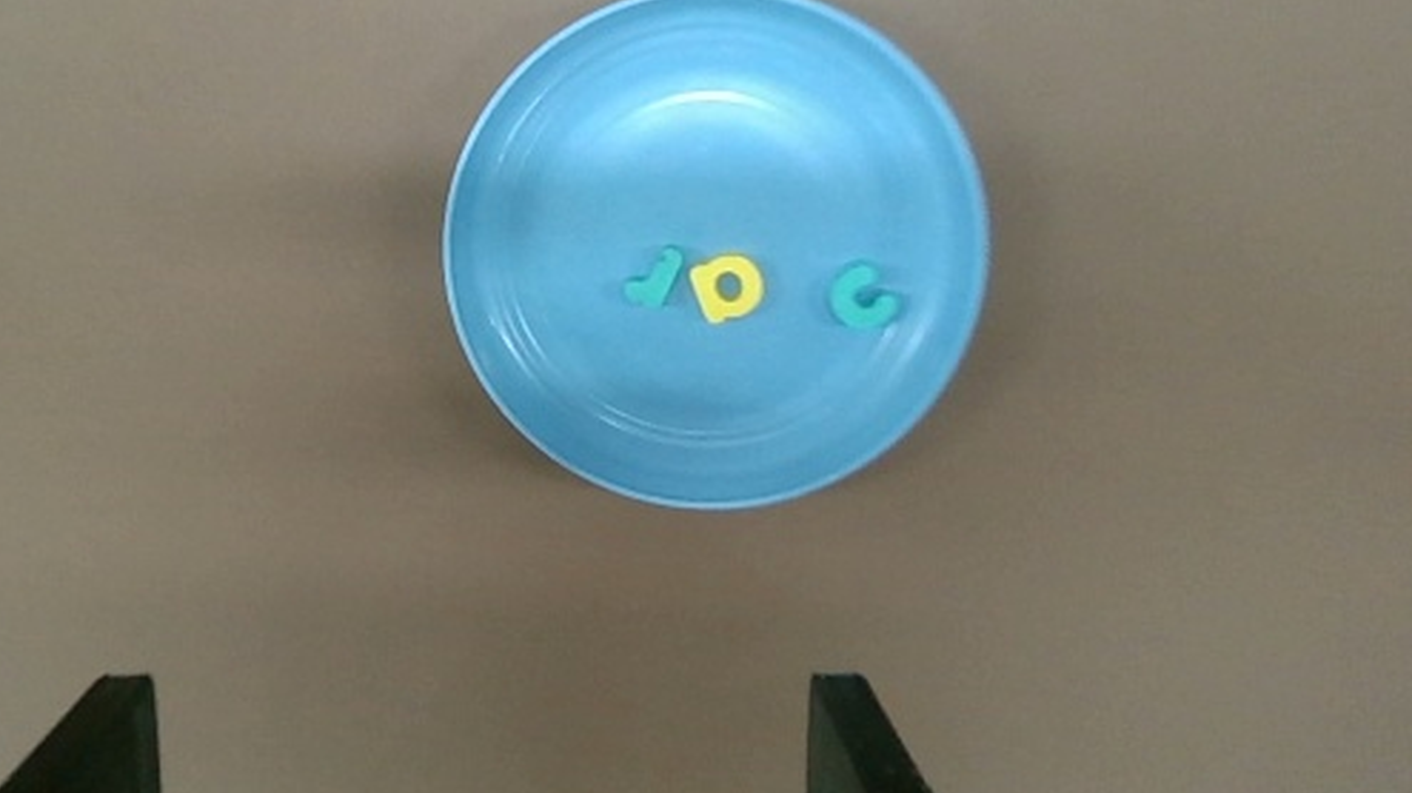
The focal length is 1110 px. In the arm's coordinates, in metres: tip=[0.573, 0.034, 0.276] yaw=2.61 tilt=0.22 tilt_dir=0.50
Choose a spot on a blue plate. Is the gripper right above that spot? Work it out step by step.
Blue plate: at (714, 209)
Going straight down, the gripper lands at: (610, 243)
Gap right in the picture ≈ 0.039 m
Gap up in the picture ≈ 0.013 m
Picture right, in the arm's axes = (cos(yaw), sin(yaw)) = (cos(2.61), sin(2.61)) = (-0.862, 0.507)
Picture up, in the arm's axes = (-sin(yaw), cos(yaw)) = (-0.507, -0.862)
Move = gap right × picture right + gap up × picture up = 0.039 × (-0.862, 0.507) + 0.013 × (-0.507, -0.862) = (-0.040, 0.009) m
Target = tip + move = (0.573, 0.034) + (-0.040, 0.009) = (0.533, 0.043) m
Length of the move = √((-0.040)² + 0.009²) = 0.041 m
Lined up (within 0.02 m)? 0.041 ≥ 0.02, so no
